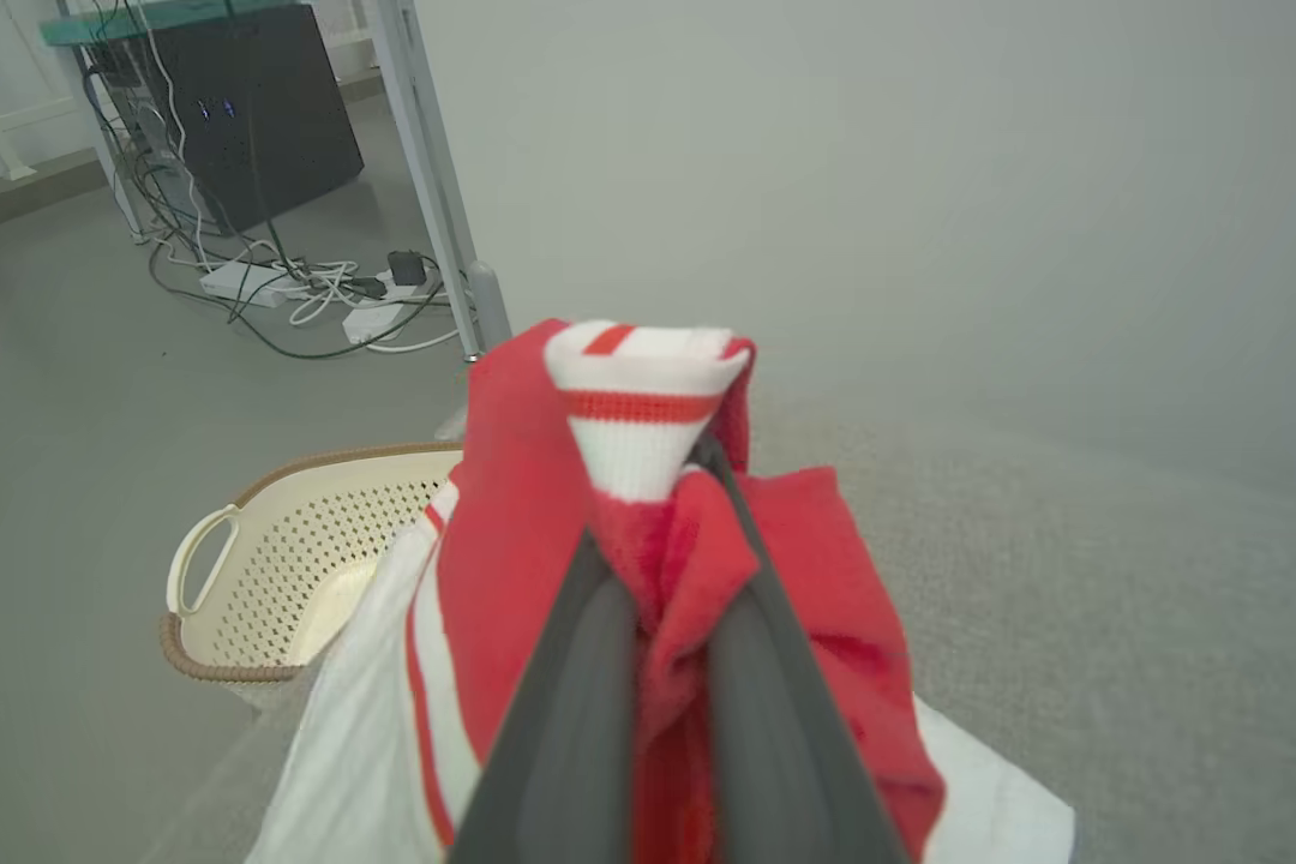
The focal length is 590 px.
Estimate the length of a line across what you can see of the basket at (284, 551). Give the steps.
True span ≈ 25.2 cm
Opposite edges: (195, 677), (357, 449)
Span in the image = √((357 − 195)² + (677 − 449)²) = 280 px
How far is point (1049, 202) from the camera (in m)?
0.438
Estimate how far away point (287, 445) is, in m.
0.824
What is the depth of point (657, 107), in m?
0.519
